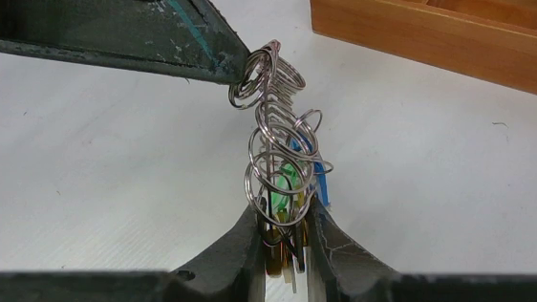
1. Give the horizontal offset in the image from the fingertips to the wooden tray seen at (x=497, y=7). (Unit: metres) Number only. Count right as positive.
0.177
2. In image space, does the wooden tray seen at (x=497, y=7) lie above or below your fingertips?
above
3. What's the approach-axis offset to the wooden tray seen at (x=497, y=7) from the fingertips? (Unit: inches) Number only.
8.6
